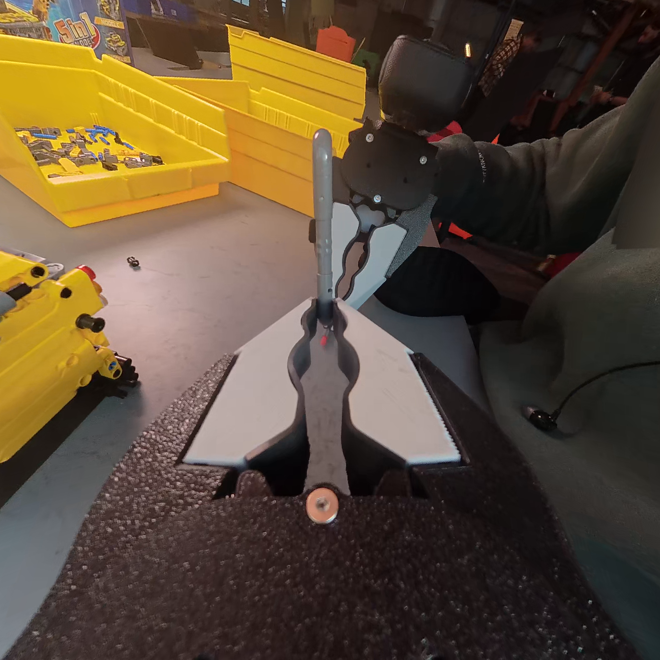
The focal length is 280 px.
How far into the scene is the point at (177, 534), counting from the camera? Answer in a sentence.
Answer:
Relative to the camera, the point at (177, 534) sits at a depth of 4.8 cm.
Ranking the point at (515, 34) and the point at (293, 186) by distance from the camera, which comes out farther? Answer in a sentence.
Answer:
Between the point at (515, 34) and the point at (293, 186), the more distant from the lens is the point at (515, 34).
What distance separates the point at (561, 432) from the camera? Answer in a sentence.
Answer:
As far as I can tell, the point at (561, 432) is 18.5 cm from the camera.
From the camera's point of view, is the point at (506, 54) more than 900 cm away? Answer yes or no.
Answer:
no
